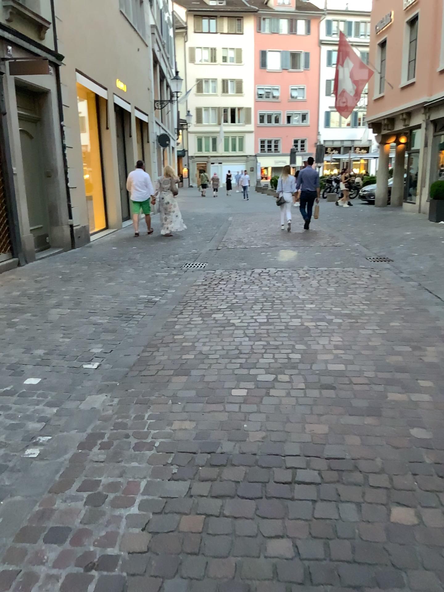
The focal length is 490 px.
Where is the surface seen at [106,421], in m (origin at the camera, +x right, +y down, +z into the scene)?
(-0.64, 0.73, 2.73)

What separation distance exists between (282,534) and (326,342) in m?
2.19

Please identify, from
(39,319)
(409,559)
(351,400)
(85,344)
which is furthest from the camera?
(39,319)

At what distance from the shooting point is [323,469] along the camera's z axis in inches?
86.2

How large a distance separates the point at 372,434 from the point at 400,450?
0.17 m

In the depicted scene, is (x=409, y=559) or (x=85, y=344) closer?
(x=409, y=559)

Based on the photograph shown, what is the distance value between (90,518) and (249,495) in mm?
643

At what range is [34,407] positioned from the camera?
2930 mm

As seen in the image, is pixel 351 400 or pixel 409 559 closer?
pixel 409 559

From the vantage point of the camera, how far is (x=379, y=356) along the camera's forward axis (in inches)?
140

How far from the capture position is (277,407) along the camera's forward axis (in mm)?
2805

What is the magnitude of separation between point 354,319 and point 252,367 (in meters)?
1.44

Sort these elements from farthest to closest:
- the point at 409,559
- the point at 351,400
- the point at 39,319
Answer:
the point at 39,319
the point at 351,400
the point at 409,559

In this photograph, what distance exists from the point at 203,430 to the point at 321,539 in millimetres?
937

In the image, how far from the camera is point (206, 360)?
358 cm

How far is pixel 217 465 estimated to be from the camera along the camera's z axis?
2252mm

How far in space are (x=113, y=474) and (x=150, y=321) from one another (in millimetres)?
2408

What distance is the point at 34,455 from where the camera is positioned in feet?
7.93

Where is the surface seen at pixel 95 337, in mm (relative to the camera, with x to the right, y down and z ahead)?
(-1061, 405, 4145)

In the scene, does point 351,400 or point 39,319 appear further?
point 39,319

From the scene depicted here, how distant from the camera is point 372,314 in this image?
4559 millimetres

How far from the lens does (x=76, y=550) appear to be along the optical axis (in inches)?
70.0

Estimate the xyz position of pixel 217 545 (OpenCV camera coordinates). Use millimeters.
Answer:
(-13, 917, 1764)
